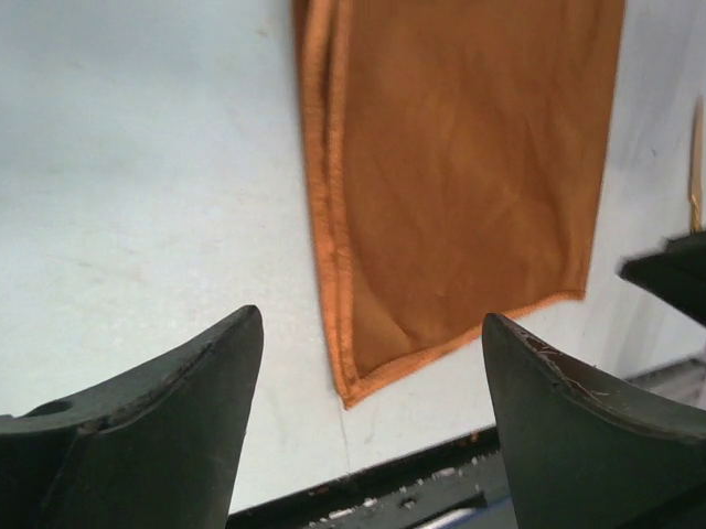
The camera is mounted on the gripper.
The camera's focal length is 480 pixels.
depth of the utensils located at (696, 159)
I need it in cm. 48.2 cm
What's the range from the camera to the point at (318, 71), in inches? 8.3 in
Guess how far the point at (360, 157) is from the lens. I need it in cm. 23.5 cm
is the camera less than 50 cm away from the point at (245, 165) yes
